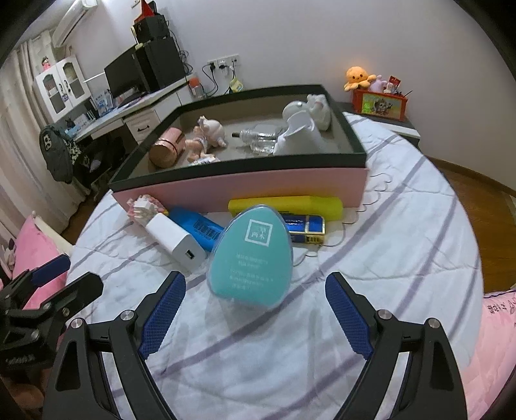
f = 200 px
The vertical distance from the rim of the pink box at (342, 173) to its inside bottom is 5 centimeters.
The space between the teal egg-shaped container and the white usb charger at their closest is 3 centimeters.
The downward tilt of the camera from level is 48°.
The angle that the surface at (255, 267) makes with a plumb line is 68°.
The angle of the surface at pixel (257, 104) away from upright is 12°.
